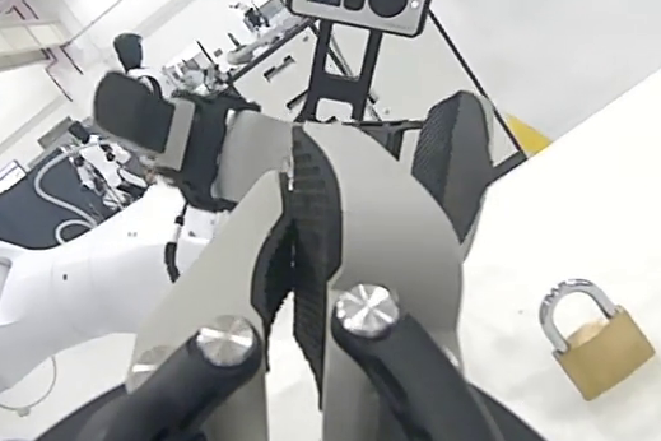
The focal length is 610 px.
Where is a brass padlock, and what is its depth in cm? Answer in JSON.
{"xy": [608, 349], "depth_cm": 31.3}
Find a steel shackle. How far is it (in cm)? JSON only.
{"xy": [580, 283], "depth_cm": 31.2}
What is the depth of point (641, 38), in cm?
249.2
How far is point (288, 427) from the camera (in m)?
0.492
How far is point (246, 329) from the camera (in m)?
0.086
